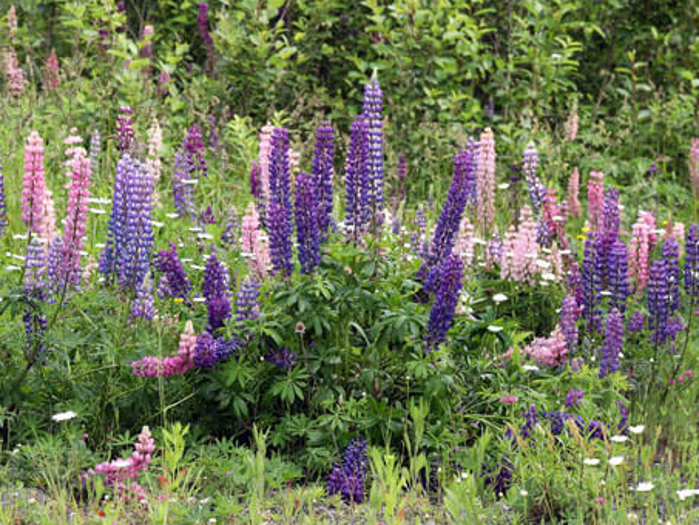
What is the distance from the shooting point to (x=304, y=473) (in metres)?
9.24

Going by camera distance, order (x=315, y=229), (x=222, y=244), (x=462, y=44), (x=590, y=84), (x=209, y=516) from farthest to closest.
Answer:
(x=590, y=84), (x=462, y=44), (x=222, y=244), (x=315, y=229), (x=209, y=516)

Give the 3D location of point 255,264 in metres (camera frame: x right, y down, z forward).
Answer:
(-0.42, 0.01, 10.32)

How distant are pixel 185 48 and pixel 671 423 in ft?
23.2

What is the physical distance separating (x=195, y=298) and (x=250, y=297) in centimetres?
75

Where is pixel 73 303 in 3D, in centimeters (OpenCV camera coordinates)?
(-113, 17, 952)

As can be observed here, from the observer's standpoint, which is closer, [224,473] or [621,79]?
[224,473]

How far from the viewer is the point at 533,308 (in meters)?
11.7

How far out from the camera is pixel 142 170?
30.6 ft

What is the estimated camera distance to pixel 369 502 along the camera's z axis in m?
8.13

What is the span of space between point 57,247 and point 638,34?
10.7 m

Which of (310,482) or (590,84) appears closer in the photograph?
(310,482)

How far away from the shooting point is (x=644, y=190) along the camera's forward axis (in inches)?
677

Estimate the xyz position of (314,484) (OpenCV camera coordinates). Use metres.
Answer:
(-0.13, 0.84, 8.87)

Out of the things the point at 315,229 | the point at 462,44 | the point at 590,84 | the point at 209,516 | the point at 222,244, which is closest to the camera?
the point at 209,516

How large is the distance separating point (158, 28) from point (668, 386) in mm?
8712

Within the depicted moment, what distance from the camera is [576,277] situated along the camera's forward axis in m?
11.4

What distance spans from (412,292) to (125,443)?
1260 mm

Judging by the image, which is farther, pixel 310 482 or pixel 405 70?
pixel 405 70

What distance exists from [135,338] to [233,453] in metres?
0.90

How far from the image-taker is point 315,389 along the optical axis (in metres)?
9.30

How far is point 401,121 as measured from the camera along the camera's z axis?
17.1 meters

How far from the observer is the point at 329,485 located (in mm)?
8688
